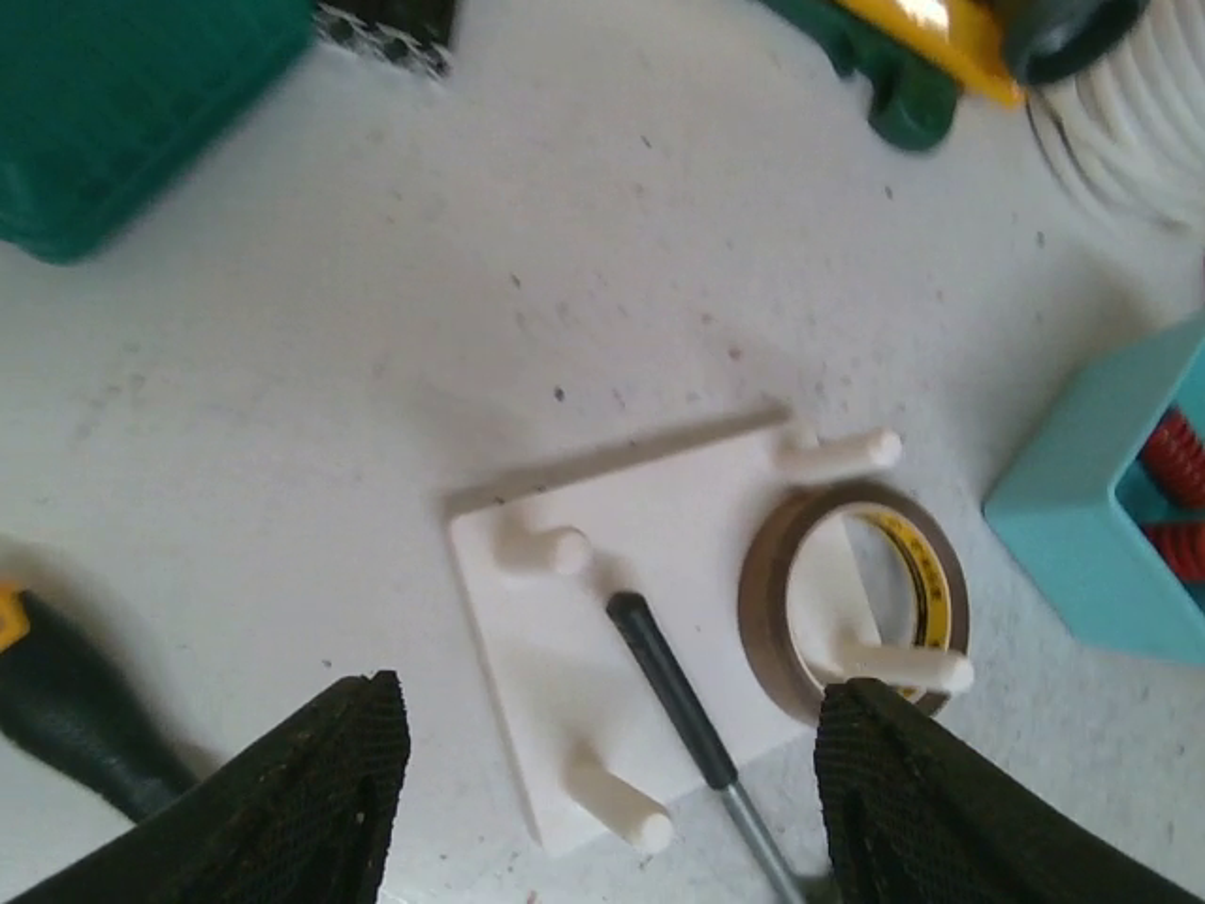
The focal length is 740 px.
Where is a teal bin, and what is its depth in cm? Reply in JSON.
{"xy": [1068, 507], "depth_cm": 30.7}
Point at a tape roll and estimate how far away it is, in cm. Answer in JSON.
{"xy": [910, 528], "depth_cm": 30.1}
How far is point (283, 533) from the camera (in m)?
0.24
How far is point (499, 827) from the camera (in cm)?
25.4
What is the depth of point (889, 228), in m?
0.37
